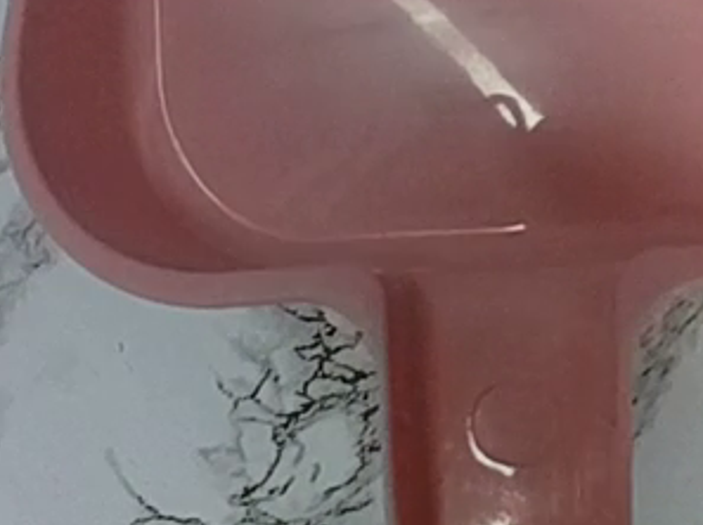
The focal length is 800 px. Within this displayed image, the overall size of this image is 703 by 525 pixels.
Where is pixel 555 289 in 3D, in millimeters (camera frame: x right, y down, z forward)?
(20, 3, 78)

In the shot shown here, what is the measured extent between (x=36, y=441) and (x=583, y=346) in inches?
6.01

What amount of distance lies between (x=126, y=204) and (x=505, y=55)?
59 mm

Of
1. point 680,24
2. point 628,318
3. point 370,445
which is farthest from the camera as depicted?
point 370,445

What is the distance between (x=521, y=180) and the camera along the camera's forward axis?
0.372ft

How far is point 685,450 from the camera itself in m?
0.137

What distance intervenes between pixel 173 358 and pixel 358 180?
0.222 feet

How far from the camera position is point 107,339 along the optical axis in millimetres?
170

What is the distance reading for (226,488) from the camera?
0.560 feet

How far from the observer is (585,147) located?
11.0cm

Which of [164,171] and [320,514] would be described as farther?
[320,514]

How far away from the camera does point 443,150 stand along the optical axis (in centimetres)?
11.6

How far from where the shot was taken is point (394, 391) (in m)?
0.081

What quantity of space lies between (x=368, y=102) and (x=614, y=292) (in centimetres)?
5.6

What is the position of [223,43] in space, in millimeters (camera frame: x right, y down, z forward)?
(-21, -34, 124)

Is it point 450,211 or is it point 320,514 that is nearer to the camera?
point 450,211

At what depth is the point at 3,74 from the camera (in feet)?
0.341

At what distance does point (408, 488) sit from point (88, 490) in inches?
5.09

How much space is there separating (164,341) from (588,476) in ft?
0.356

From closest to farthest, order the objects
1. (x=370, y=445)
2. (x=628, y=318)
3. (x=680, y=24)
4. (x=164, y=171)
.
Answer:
(x=628, y=318) < (x=680, y=24) < (x=164, y=171) < (x=370, y=445)

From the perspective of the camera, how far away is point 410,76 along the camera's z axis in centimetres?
11.7

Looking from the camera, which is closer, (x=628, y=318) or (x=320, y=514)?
(x=628, y=318)

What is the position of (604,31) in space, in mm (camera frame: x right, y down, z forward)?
(36, -34, 108)
